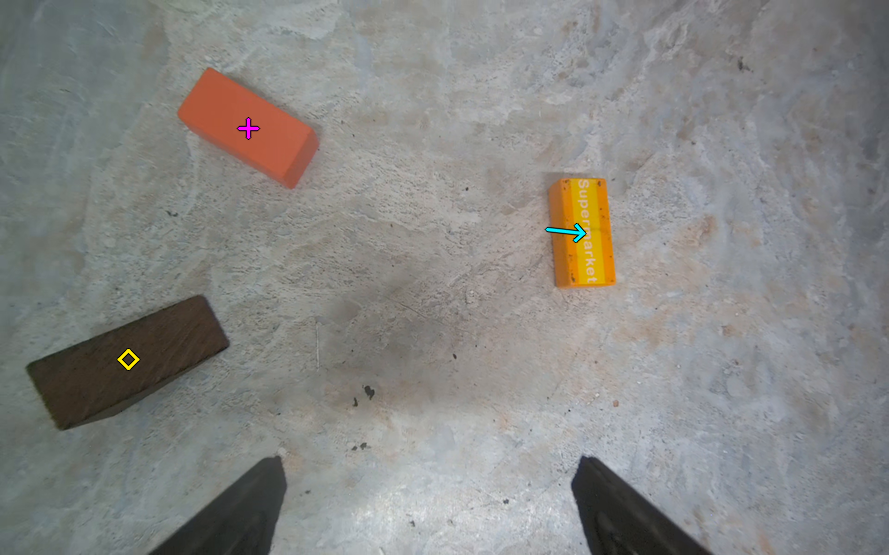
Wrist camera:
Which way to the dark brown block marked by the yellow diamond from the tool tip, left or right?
Left
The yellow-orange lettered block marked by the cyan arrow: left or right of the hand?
Right
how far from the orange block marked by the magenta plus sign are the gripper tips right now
17.3 cm
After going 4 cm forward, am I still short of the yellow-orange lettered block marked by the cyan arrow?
Yes
